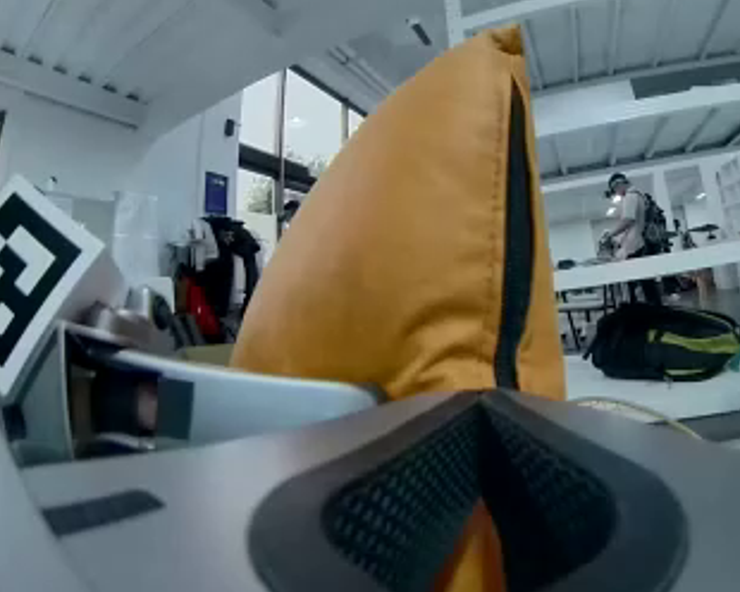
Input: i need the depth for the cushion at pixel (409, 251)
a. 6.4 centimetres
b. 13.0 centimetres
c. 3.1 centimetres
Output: b. 13.0 centimetres
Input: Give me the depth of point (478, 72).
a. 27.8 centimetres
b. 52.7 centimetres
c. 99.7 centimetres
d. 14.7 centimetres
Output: d. 14.7 centimetres
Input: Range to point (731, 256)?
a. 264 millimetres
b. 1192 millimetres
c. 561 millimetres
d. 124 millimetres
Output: c. 561 millimetres
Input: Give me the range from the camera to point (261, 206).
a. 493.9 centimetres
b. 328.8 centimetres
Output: a. 493.9 centimetres
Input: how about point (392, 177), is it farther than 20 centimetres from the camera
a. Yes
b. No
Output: b. No
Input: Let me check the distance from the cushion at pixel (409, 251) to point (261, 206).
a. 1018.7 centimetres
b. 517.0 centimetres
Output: b. 517.0 centimetres
